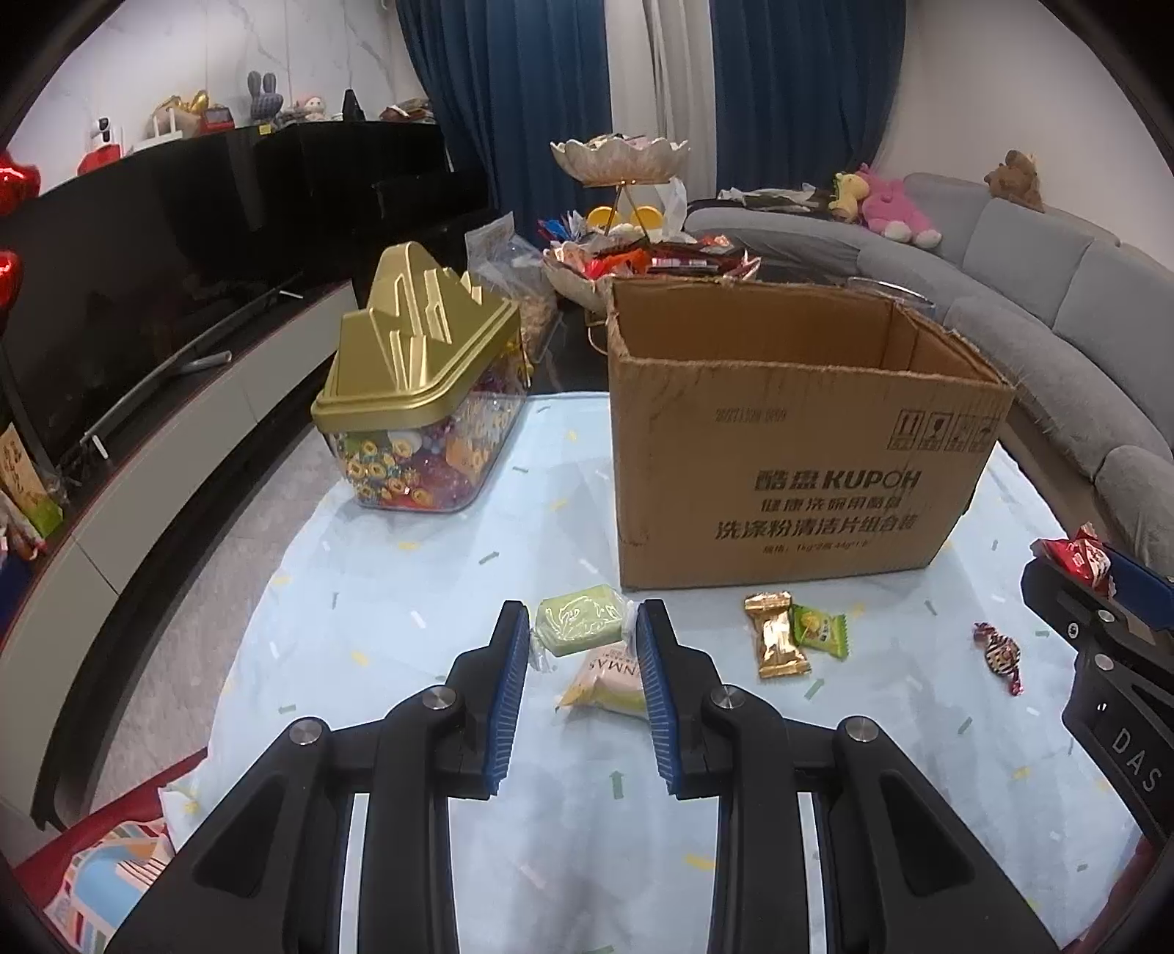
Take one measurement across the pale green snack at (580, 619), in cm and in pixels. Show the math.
Actual size ≈ 1.6 cm
Edge pixels: (573, 592), (588, 648)
Size in pixels = √((588 − 573)² + (648 − 592)²) = 58 px
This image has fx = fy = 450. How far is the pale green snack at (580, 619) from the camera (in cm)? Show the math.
Distance = focal length × actual size / size in pixels = 450 × 1.6 / 58 = 12.4 cm
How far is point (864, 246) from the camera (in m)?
1.384
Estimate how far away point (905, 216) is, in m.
1.454
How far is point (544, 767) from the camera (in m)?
0.196
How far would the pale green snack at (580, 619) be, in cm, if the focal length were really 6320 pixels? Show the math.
Distance = focal length × actual size / size in pixels = 6320 × 1.6 / 58 = 174.3 cm
